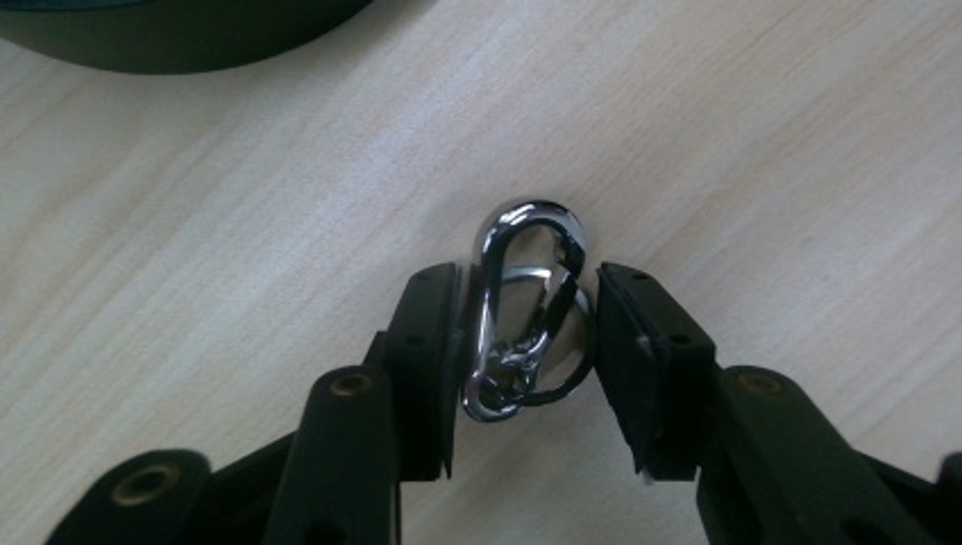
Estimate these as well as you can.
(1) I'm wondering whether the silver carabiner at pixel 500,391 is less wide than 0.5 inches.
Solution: no
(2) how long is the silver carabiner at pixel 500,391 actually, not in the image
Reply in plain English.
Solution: It's 1.5 inches long.
